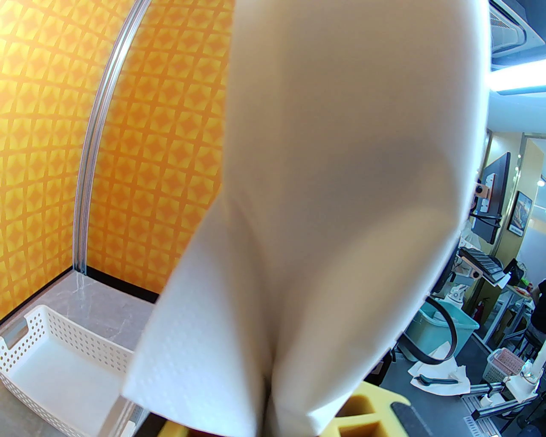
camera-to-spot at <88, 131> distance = 61.9 centimetres
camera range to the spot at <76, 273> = 67.8 centimetres
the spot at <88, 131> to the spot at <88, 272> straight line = 43.8 centimetres
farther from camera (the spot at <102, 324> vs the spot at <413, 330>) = the spot at <413, 330>
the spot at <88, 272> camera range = 75.9 centimetres
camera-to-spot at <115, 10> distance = 48.0 centimetres
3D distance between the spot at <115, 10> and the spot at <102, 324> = 80.3 centimetres
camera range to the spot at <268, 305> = 5.9 centimetres
